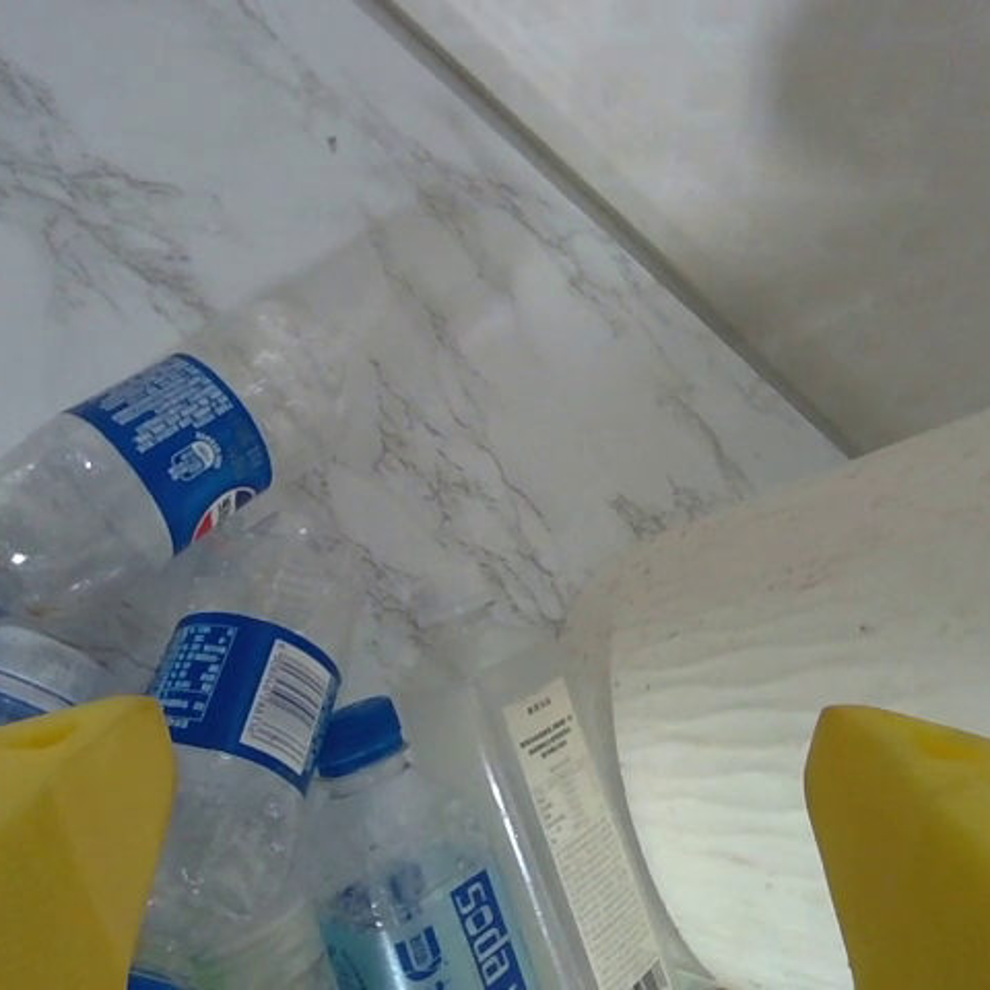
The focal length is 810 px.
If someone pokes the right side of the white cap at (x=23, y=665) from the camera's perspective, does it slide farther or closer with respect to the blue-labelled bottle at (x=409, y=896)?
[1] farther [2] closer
[1] farther
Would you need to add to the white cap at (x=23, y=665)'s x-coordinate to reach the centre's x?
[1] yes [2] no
[1] yes
